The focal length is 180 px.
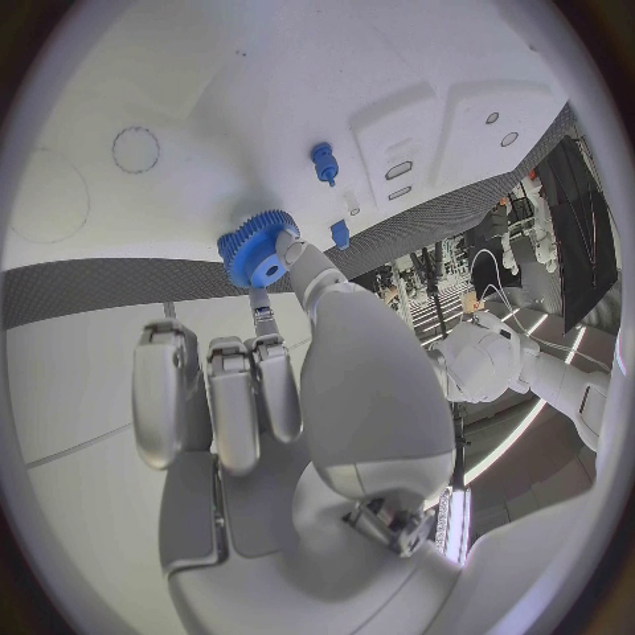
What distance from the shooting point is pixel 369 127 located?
0.081 m

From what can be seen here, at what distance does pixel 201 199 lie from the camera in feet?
0.319

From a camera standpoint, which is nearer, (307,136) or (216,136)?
(216,136)

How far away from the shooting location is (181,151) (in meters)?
0.061

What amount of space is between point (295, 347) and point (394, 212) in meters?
1.085

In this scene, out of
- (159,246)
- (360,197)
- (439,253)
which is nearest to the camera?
(159,246)

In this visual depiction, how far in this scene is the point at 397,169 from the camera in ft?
0.397

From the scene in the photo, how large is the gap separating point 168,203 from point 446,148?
21.2cm

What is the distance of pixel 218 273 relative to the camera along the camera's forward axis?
9.00 inches

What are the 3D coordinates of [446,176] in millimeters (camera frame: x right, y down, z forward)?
(149, -125, 139)

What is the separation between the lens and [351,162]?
11.4cm

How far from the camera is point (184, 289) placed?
0.221 metres

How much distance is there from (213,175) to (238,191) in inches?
0.93

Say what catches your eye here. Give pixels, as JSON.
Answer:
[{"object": "blue gear", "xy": [258, 250]}]

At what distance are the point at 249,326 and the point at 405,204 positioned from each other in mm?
1013

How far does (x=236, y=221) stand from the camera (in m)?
0.137

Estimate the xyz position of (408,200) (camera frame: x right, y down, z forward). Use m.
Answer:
(0.119, -0.116, 0.183)

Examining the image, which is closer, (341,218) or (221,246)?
(221,246)
